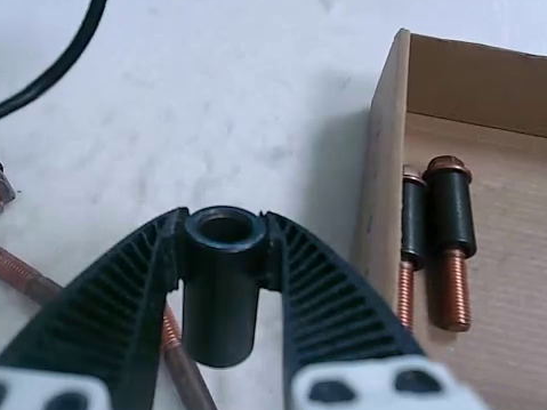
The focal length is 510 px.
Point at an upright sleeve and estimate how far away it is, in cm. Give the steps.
Location: (224, 302)
Edge pixels: (229, 207), (229, 367)
Size in the image = 367 - 207 = 160 px
True size ≈ 4.2 cm
Depth = focal length × true size / size in the image = 510 × 4.2 / 160 = 13.4 cm
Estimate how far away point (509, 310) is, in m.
0.210
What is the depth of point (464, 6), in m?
0.343
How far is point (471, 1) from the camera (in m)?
0.348
